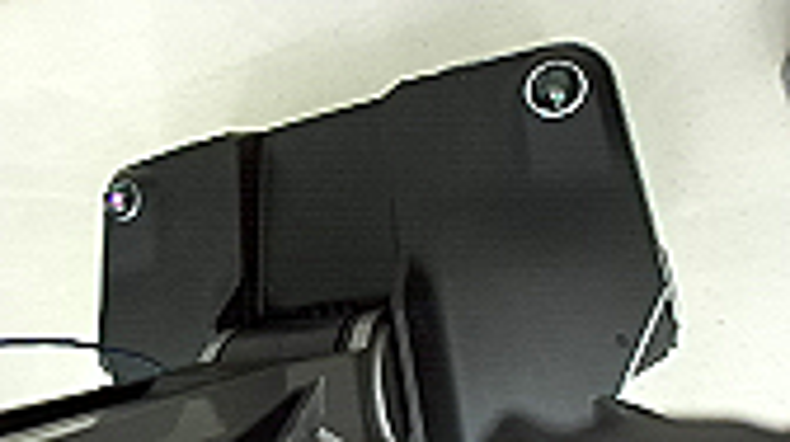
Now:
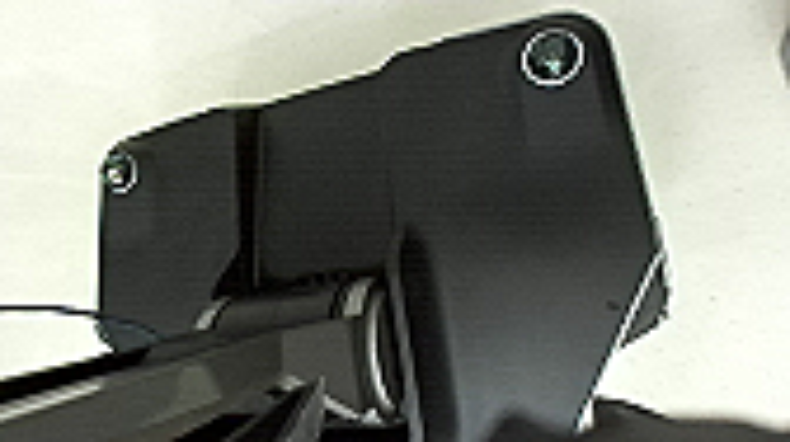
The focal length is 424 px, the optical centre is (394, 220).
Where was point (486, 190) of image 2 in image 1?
[491, 221]
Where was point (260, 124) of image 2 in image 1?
[264, 152]
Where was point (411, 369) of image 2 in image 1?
[415, 400]
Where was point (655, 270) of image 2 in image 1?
[665, 304]
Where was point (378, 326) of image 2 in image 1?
[383, 359]
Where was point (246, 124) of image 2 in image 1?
[249, 152]
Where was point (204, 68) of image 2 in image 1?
[207, 90]
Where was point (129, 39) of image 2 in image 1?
[133, 62]
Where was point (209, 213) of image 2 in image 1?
[212, 242]
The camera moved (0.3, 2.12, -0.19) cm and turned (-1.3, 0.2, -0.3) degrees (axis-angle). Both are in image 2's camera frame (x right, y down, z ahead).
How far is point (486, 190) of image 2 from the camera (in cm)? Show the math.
In image 1: (491, 221)
Lens distortion: small
Without the rotation = (491, 221) rotated by (1.3, -0.2, 0.3) degrees = (489, 212)
Parallax in y = 212 - 190 = 22 px
Pixels from centre = 212 - 220 = -8 px
Depth = (focal length · move down - pixels from centre · move ahead) / parallax = (424 · 2.12 - (-8) · (-0.19)) / 22 = (898.88 - 1.52) / 22 = 897.36 / 22 = 40.8 cm
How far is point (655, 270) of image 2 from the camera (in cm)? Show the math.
In image 1: (665, 304)
Lens distortion: small
Without the rotation = (665, 304) rotated by (1.3, -0.2, 0.3) degrees = (661, 295)
Parallax in y = 295 - 270 = 25 px
Pixels from centre = 295 - 220 = 75 px
Depth = (focal length · move down - pixels from centre · move ahead) / parallax = (424 · 2.12 - 75 · (-0.19)) / 25 = (898.88 - (-14.25)) / 25 = 913.13 / 25 = 36.5 cm
